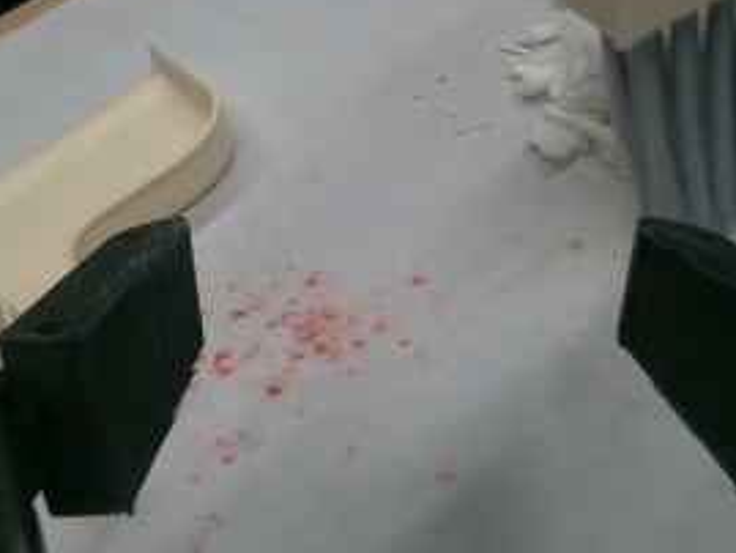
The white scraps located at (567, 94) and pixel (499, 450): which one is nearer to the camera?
pixel (499, 450)
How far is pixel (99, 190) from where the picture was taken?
around 23.5 cm
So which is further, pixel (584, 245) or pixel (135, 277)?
pixel (584, 245)
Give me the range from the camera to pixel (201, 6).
around 32.4 cm
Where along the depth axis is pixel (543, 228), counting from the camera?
around 17.3 cm
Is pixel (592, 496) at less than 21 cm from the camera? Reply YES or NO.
YES
